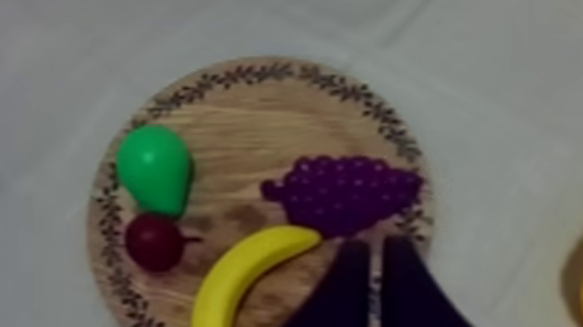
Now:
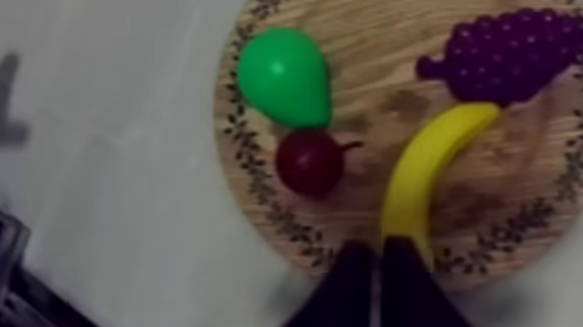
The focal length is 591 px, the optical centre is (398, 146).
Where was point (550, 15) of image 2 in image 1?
[381, 166]
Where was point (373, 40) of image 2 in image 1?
[236, 158]
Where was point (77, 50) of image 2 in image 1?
[7, 99]
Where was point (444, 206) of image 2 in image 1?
[254, 308]
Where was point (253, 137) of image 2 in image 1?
[118, 210]
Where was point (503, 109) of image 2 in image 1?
[325, 239]
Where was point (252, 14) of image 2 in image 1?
[148, 112]
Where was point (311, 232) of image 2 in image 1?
[140, 300]
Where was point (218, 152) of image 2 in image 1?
[88, 216]
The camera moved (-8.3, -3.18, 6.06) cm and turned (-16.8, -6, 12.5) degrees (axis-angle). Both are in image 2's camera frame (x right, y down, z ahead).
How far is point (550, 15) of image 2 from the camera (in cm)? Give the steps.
Match in image 1: (381, 166)
Lens distortion: too large to triangulate
Estimated depth ≈ 39.4 cm
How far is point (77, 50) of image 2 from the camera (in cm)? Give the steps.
Match in image 1: (7, 99)
Lens distortion: too large to triangulate
Estimated depth ≈ 48.7 cm
